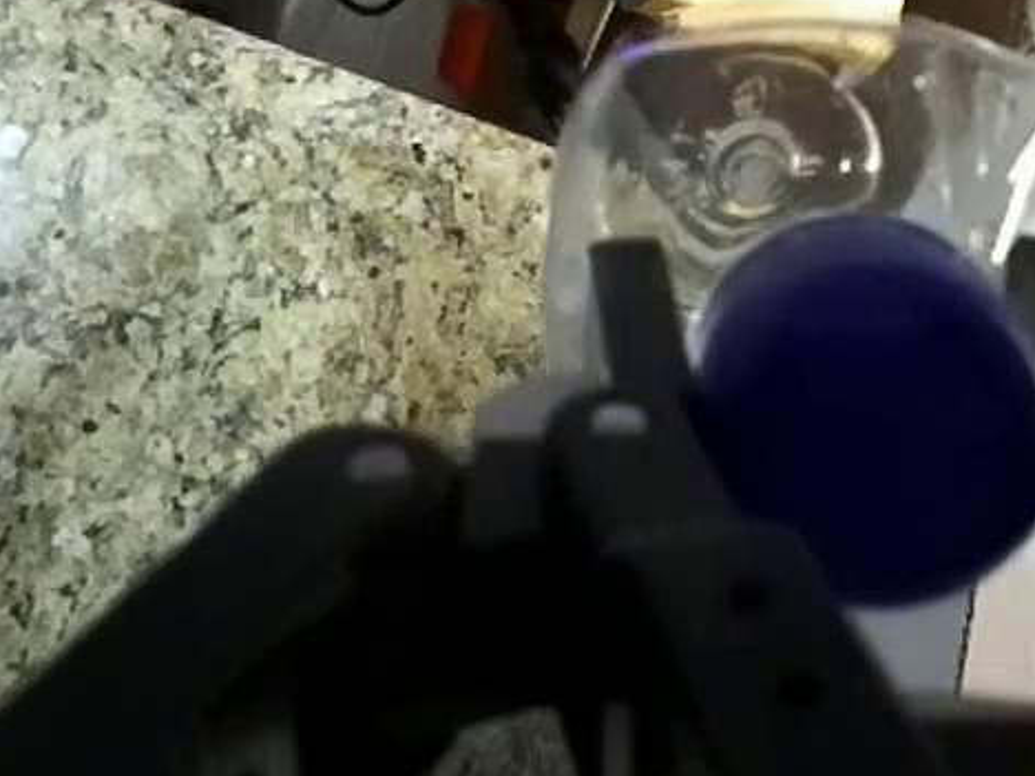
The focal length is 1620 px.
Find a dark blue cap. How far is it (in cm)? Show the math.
Location: (874, 416)
Edge pixels: (780, 233), (966, 585)
Size in pixels = sqrt((966 - 780)^2 + (585 - 233)^2) = 398 px
Physical size ≈ 3.6 cm
Depth = focal length * physical size / size in pixels = 1620 * 3.6 / 398 = 14.7 cm
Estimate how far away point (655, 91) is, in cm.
19.5
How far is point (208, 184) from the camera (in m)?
0.610
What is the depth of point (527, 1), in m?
0.720
